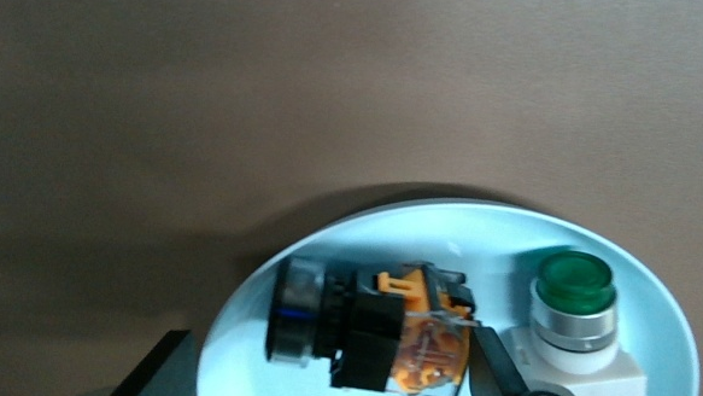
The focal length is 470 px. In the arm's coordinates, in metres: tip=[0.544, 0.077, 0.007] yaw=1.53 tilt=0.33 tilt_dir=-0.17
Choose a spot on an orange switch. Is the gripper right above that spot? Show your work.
Orange switch: pixel (371, 331)
Where the gripper would land: (334, 339)
Error right in the picture ≈ 0.014 m
Error up in the picture ≈ 0.024 m
Picture right, in the arm's axes = (cos(yaw), sin(yaw)) = (cos(1.53), sin(1.53)) = (0.041, 0.999)
Picture up, in the arm's axes = (-sin(yaw), cos(yaw)) = (-0.999, 0.041)
Move = error right × picture right + error up × picture up = 0.014 × (0.041, 0.999) + 0.024 × (-0.999, 0.041) = (-0.023, 0.015) m
Target = tip + move = (0.544, 0.077) + (-0.023, 0.015) = (0.521, 0.092) m
Distance to move = √((-0.023)² + 0.015²) = 0.027 m
Lined up (within 0.02 m)? 0.027 ≥ 0.02, so no
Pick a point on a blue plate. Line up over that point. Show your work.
Blue plate: pixel (648, 290)
Where the gripper would land: (334, 339)
Error right in the picture ≈ 0.104 m
Error up in the picture ≈ 0.021 m
Picture right, in the arm's axes = (cos(yaw), sin(yaw)) = (cos(1.53), sin(1.53)) = (0.041, 0.999)
Picture up, in the arm's axes = (-sin(yaw), cos(yaw)) = (-0.999, 0.041)
Move = error right × picture right + error up × picture up = 0.104 × (0.041, 0.999) + 0.021 × (-0.999, 0.041) = (-0.017, 0.105) m
Target = tip + move = (0.544, 0.077) + (-0.017, 0.105) = (0.527, 0.182) m
Distance to move = √((-0.017)² + 0.105²) = 0.106 m
Already lined up (within 0.02 m)? 0.106 ≥ 0.02, so no
